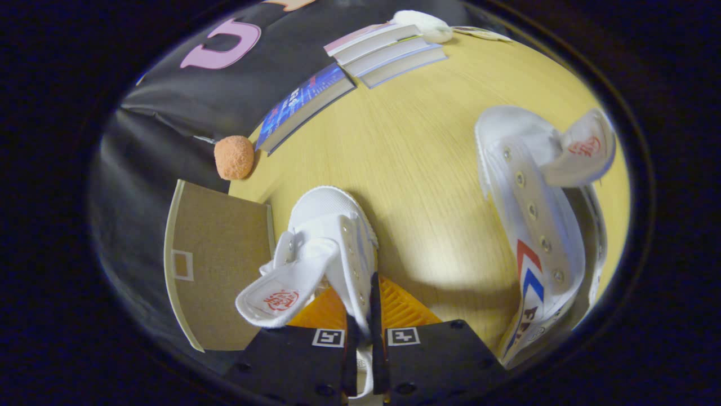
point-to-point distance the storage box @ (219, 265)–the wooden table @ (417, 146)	28.1 cm
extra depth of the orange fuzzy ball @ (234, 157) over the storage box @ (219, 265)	18.9 cm
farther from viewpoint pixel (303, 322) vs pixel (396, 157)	Pixel (396, 157)
